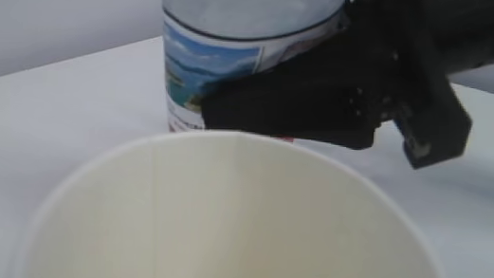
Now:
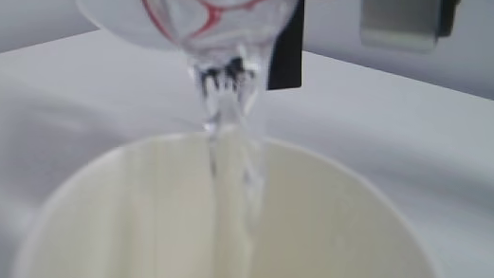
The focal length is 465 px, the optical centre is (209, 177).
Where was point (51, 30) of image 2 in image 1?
[113, 39]
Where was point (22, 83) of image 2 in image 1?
[92, 90]
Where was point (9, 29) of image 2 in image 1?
[76, 38]
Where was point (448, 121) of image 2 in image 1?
out of view
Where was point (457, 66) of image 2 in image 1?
out of view
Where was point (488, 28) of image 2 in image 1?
out of view
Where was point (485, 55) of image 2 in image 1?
out of view
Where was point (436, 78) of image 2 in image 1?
out of view
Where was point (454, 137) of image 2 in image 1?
out of view
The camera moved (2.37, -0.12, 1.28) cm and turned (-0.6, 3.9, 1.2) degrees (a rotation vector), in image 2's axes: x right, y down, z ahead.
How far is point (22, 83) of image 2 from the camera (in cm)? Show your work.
In image 1: (92, 90)
Lens distortion: small
With the camera's turn undone = (92, 90) rotated by (0.6, -3.9, -1.2) degrees = (56, 86)
Disparity in x = 56 - 22 = 34 px
Pixels from centre = 56 - 209 = -153 px
Depth = (focal length * move right - pixels from centre * move ahead) / disparity = (465 * 2.37 - (-153) * 1.28) / 34 = (1102.05 - (-195.84)) / 34 = 1297.89 / 34 = 38.2 cm
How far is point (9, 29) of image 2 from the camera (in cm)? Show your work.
In image 1: (76, 38)
Lens distortion: small
With the camera's turn undone = (76, 38) rotated by (0.6, -3.9, -1.2) degrees = (37, 33)
Disparity in x = 37 - 9 = 28 px
Pixels from centre = 37 - 209 = -172 px
Depth = (focal length * move right - pixels from centre * move ahead) / disparity = (465 * 2.37 - (-172) * 1.28) / 28 = (1102.05 - (-220.16)) / 28 = 1322.21 / 28 = 47.2 cm
